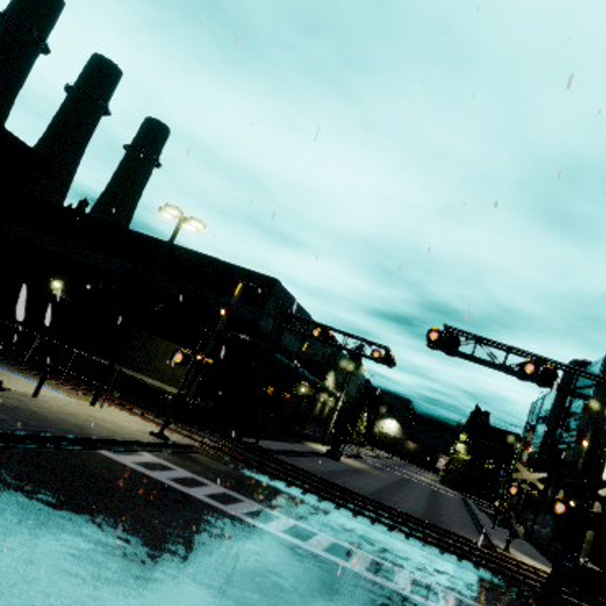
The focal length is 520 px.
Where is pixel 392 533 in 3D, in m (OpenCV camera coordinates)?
(3.95, 10.08, 21.97)

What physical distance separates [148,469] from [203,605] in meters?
9.31

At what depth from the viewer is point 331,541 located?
56.2 feet

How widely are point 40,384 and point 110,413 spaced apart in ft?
13.5

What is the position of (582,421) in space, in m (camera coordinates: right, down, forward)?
(10.81, 4.70, 18.99)

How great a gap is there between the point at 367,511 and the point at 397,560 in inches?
276

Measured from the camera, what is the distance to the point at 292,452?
40.6m

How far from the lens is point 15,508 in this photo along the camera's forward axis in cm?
1050

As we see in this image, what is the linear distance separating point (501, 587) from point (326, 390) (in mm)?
35014

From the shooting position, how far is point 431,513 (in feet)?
120

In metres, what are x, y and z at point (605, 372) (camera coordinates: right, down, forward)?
(18.74, 4.50, 30.38)

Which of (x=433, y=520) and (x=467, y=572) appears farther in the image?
(x=433, y=520)

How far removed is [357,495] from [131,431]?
44.8ft

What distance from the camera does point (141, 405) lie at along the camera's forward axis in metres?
31.6

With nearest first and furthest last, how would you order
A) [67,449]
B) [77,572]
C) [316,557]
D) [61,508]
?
1. [77,572]
2. [61,508]
3. [316,557]
4. [67,449]

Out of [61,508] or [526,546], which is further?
[526,546]

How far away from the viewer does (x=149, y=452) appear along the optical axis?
67.7 feet

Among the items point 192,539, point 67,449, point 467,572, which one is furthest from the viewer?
point 467,572

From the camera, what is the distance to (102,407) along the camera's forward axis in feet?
82.9

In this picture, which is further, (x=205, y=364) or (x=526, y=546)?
(x=526, y=546)

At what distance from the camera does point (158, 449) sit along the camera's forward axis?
21.5m

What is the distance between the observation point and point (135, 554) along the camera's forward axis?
1029 centimetres

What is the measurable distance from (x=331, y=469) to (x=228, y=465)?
730 inches
